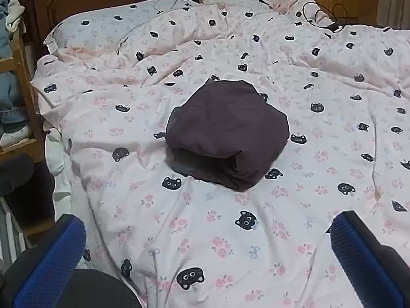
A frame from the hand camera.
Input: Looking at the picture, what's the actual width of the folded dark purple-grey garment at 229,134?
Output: 7.0 in
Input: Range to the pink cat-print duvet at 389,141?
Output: 21.8 in
